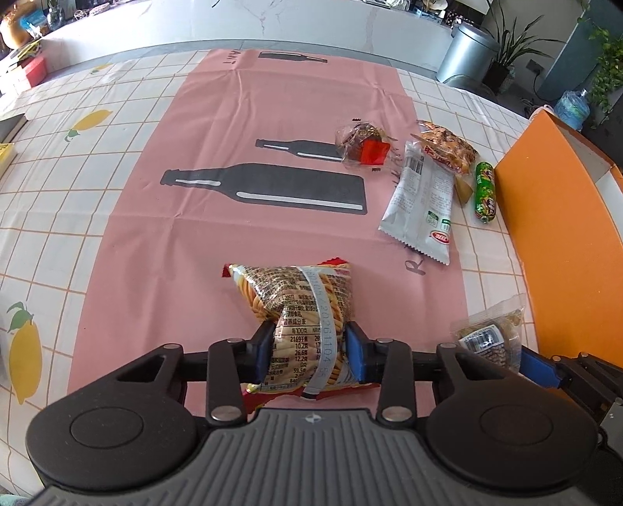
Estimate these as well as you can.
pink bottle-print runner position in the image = <241, 241>
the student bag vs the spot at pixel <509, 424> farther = no student bag in view
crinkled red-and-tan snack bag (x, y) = <304, 304>
